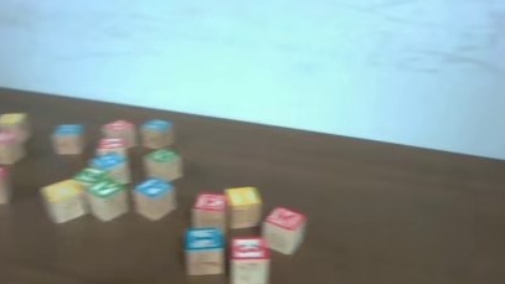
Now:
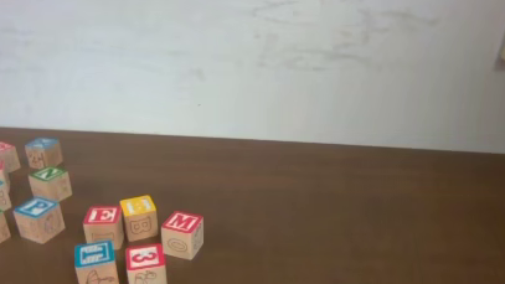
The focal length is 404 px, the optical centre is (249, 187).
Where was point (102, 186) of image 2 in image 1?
[207, 171]
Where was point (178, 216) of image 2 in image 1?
[280, 211]
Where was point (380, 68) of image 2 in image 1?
[502, 75]
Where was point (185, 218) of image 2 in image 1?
[287, 215]
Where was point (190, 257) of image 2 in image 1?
[288, 252]
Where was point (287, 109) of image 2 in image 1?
[392, 110]
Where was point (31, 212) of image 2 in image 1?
[148, 191]
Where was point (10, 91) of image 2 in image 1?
[131, 72]
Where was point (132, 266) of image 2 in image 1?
[236, 255]
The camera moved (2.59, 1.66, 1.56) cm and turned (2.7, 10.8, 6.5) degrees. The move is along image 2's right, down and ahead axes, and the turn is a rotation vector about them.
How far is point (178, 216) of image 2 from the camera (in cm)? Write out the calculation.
In image 1: (280, 211)
Lens distortion: small
Corrected for the turn = (280, 211) rotated by (-2.7, -10.8, -6.5) degrees = (207, 231)
Shift in x = 207 - 178 = 29 px
Pixels from centre = 207 - 249 = -42 px
Depth = (focal length * move right - pixels from centre * move ahead) / shift = (404 * 2.59 - (-42) * 1.56) / 29 = (1046.36 - (-65.52)) / 29 = 1111.88 / 29 = 38.3 cm
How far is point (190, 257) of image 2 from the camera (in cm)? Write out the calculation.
In image 1: (288, 252)
Lens distortion: small
Corrected for the turn = (288, 252) rotated by (-2.7, -10.8, -6.5) degrees = (220, 271)
Shift in x = 220 - 190 = 30 px
Pixels from centre = 220 - 249 = -29 px
Depth = (focal length * move right - pixels from centre * move ahead) / shift = (404 * 2.59 - (-29) * 1.56) / 30 = (1046.36 - (-45.24)) / 30 = 1091.6 / 30 = 36.4 cm
